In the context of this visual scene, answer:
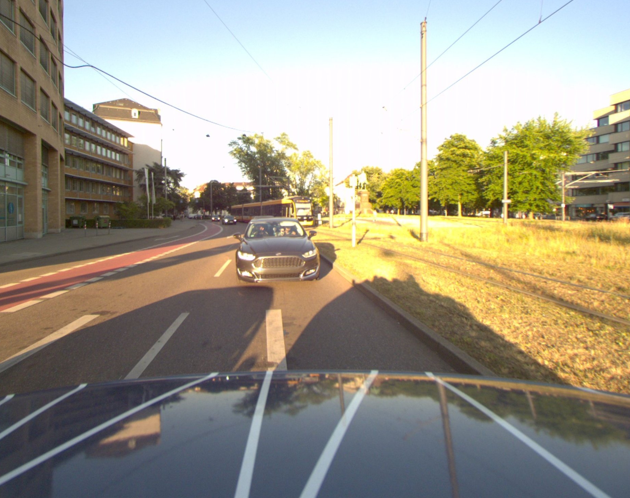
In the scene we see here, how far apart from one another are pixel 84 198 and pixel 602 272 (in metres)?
48.0

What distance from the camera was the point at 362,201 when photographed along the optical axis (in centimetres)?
7777

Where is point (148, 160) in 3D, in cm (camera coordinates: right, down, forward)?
(-3392, -1779, 5692)

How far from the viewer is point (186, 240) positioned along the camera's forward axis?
2011cm

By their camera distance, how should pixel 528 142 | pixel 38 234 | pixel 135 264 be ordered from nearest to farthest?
pixel 135 264 < pixel 38 234 < pixel 528 142

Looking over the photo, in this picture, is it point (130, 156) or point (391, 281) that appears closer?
point (391, 281)

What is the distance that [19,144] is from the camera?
53.1 feet

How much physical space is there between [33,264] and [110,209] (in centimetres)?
4364

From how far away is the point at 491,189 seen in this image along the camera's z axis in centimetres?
5416

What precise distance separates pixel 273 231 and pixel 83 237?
762 inches

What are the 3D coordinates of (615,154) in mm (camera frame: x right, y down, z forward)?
(58819, -19414, 69942)

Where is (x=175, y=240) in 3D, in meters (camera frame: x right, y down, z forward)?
(-9.98, -0.59, 20.74)

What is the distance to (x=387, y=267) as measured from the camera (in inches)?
367

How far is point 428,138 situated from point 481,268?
880cm

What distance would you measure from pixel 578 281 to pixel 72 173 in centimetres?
4899

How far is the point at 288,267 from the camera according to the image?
6.38 metres

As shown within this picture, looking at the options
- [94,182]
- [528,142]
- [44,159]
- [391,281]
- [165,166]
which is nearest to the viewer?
[391,281]

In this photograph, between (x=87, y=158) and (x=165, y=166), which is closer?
(x=87, y=158)

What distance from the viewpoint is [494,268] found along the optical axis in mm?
10356

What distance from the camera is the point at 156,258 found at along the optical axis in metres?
11.8

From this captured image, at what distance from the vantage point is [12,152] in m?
15.5

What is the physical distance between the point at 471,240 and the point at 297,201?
18423 millimetres

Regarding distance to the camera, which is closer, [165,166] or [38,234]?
[38,234]
